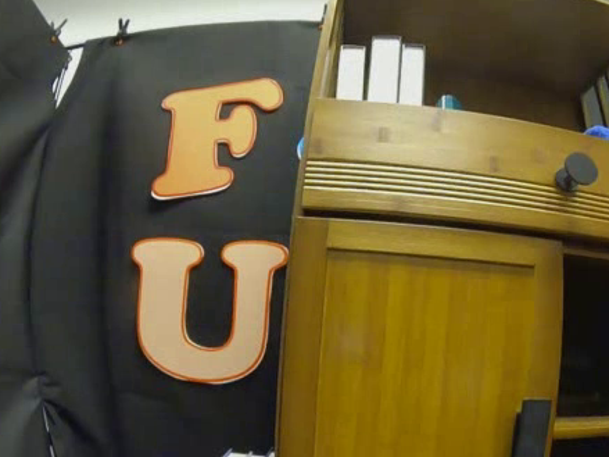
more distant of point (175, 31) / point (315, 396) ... Point (175, 31)
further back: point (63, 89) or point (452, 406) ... Point (63, 89)
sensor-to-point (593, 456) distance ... 23.8 inches
